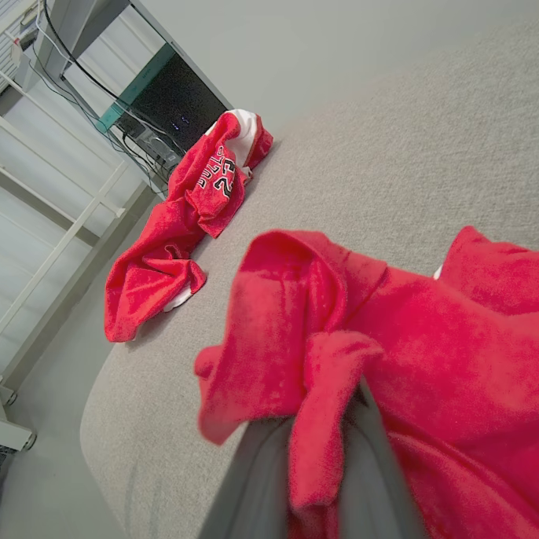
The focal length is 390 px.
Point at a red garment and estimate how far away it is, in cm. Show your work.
Location: (155, 269)
Edges: (115, 341), (259, 118)
Size in pixels = √((259 − 115)² + (341 − 118)²) = 265 px
Actual size ≈ 28.4 cm
Distance = focal length × actual size / size in pixels = 390 × 28.4 / 265 = 41.8 cm
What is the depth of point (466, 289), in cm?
14.1
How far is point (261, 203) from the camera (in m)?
0.376
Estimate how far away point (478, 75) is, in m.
0.276
